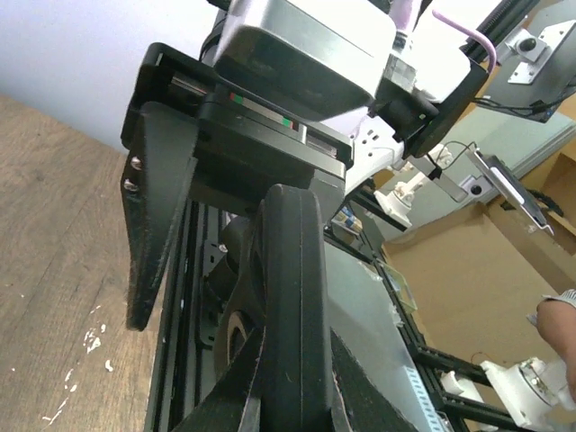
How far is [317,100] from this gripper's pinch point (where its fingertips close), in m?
0.08

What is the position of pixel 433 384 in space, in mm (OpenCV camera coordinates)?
(295, 344, 727)

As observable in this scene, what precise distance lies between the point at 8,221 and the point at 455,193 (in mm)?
833

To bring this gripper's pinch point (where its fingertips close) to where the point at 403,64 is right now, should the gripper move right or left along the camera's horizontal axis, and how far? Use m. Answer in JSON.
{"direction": "right", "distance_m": 0.036}

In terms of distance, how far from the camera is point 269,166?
0.15 metres

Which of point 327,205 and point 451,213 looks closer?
point 327,205

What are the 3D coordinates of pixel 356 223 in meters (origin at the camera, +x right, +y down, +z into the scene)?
(0.200, 0.014, 1.085)

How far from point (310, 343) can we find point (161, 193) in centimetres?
8.2

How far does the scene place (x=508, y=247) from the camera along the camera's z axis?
2.89m

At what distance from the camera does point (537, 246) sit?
9.052 ft

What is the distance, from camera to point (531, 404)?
2.568 ft

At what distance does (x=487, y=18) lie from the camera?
64.1 centimetres

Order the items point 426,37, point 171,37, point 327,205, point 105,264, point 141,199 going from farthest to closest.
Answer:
point 171,37 > point 105,264 > point 426,37 > point 327,205 > point 141,199

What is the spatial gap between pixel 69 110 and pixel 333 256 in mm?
630

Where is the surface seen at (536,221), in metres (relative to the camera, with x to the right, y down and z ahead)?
(0.428, 0.005, 0.608)

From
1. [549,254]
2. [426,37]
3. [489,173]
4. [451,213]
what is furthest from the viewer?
[451,213]

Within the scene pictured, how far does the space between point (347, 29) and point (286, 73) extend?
0.82 inches

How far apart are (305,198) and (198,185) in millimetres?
101

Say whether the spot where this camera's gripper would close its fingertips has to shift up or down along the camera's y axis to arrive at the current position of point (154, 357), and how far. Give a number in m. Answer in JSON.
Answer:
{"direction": "down", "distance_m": 0.121}

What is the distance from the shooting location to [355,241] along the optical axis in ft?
3.40

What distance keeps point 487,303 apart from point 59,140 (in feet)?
9.89

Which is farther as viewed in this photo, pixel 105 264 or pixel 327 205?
pixel 105 264

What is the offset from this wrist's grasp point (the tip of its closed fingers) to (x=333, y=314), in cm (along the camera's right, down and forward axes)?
(8.1, 15.0, 58.9)

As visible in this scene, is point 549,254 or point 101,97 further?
point 549,254

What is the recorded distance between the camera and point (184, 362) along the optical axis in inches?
16.31

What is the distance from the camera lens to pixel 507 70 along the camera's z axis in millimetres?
750

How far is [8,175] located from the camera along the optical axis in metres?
0.45
